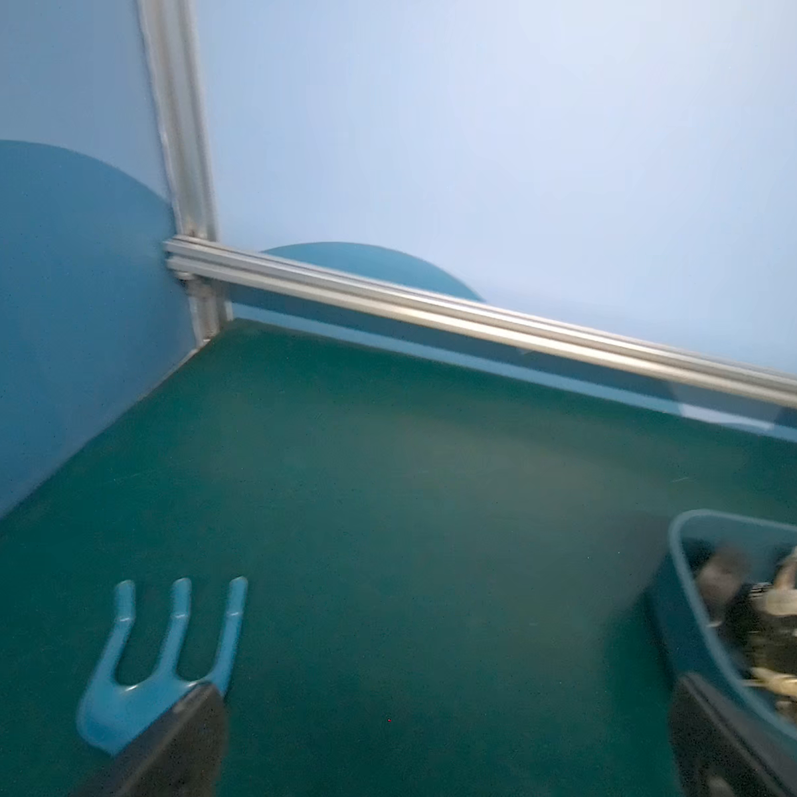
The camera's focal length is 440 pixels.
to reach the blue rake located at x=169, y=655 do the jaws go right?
no
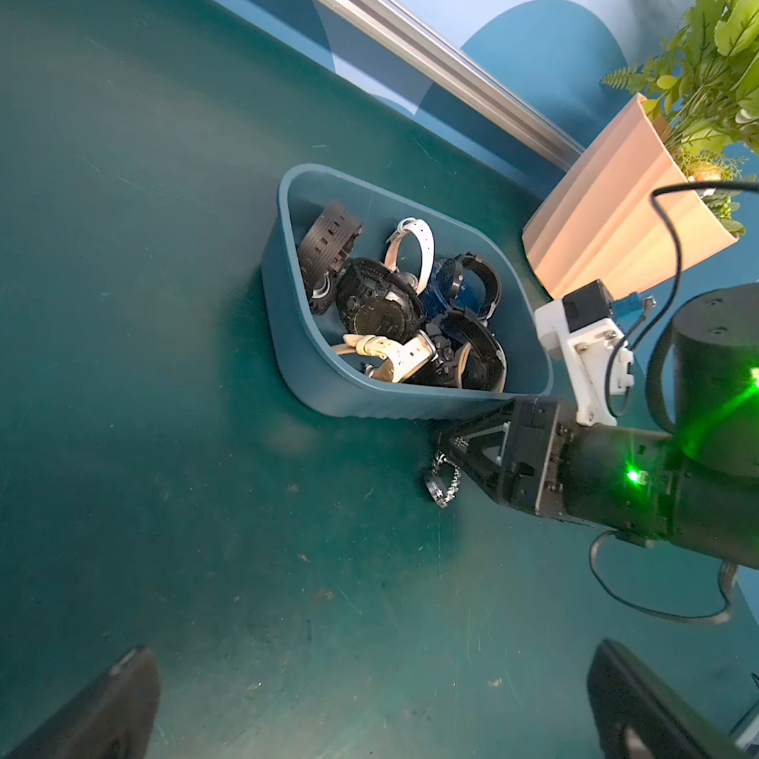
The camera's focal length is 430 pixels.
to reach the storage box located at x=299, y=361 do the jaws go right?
no
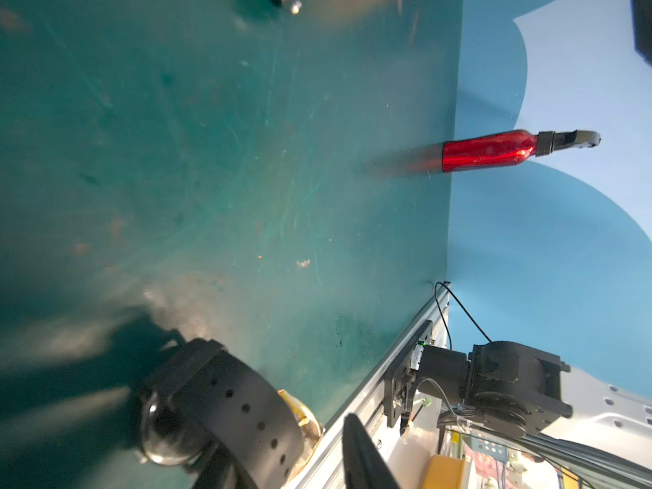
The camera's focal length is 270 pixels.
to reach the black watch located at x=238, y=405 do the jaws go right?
no
